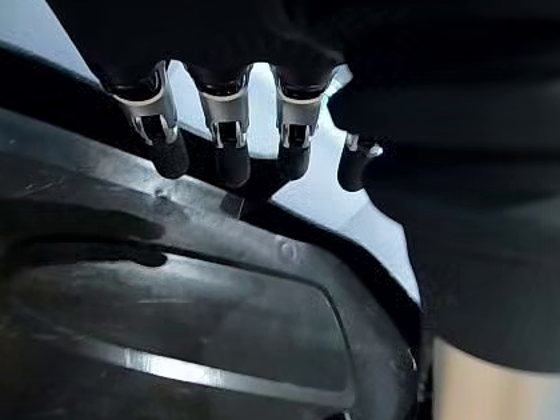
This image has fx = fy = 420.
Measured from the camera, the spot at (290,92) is 154 mm away.
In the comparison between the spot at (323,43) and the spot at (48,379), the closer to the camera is the spot at (323,43).
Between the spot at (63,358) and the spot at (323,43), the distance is 127 mm.
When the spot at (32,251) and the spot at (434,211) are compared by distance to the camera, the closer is the spot at (434,211).
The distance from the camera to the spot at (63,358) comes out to 132 mm.
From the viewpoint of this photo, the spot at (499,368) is 61 mm away.
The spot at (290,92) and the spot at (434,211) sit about 106 mm from each other.
